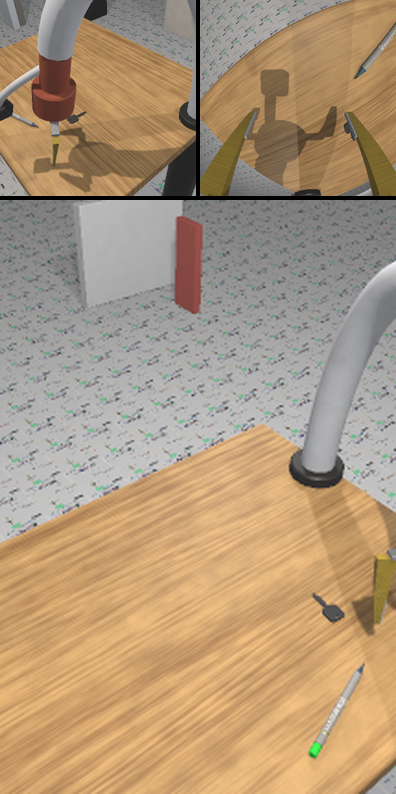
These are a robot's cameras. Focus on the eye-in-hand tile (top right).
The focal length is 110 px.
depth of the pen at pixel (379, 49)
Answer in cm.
12.0 cm
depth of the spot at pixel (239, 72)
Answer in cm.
13.2 cm
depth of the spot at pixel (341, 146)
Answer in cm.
19.6 cm
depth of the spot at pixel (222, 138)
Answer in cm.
17.5 cm
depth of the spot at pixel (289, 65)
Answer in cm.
13.4 cm
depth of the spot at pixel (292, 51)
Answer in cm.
12.8 cm
